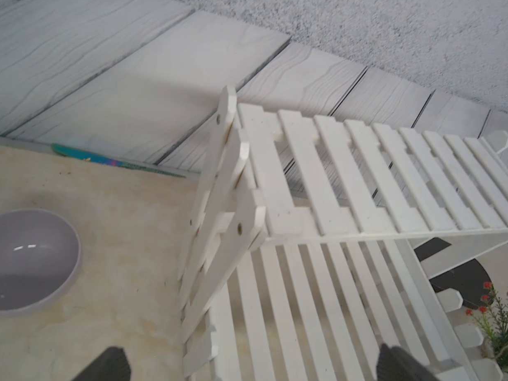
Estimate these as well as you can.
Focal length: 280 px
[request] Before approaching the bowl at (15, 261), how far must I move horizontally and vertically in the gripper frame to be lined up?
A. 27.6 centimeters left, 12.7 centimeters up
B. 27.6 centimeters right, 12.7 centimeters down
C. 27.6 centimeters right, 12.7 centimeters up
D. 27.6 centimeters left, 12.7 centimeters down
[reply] D
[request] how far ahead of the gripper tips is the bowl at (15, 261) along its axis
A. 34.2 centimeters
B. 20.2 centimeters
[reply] B
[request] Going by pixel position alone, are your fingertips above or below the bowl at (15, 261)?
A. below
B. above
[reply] A
